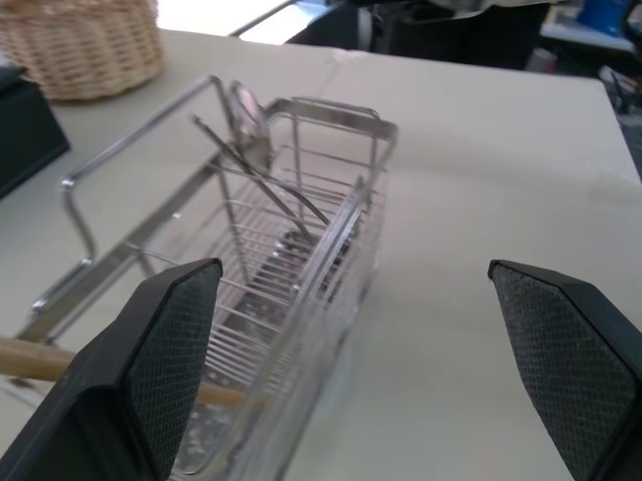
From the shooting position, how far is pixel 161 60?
58.7 centimetres

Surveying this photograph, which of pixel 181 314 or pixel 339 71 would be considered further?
pixel 339 71

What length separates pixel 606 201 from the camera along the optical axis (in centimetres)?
38.2

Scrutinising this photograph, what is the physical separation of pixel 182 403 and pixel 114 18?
59.6 centimetres

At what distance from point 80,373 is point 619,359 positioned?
0.266 feet

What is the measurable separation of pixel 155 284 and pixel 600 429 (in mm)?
82

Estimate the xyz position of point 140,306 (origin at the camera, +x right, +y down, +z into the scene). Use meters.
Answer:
(-0.032, 0.011, 0.069)

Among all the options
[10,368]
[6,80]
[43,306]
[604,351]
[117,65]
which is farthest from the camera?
[117,65]

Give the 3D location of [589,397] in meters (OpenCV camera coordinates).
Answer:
(0.045, 0.026, 0.066)

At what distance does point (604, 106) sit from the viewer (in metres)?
0.513

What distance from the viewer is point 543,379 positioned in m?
0.080

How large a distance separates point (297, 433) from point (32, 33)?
0.531 m

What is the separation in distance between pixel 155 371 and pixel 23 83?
48.3 cm

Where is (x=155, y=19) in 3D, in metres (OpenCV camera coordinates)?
(-0.237, -0.318, 0.554)

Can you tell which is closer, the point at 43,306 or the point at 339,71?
the point at 43,306

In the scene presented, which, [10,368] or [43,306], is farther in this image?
[43,306]

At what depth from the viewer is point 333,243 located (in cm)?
18.4

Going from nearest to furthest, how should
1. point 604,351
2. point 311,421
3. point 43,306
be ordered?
1. point 604,351
2. point 43,306
3. point 311,421

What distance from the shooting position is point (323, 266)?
0.584 feet

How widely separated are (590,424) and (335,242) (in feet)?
0.421

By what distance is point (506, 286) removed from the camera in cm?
9.8

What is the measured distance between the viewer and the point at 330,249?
18.2cm

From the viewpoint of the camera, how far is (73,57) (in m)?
0.488
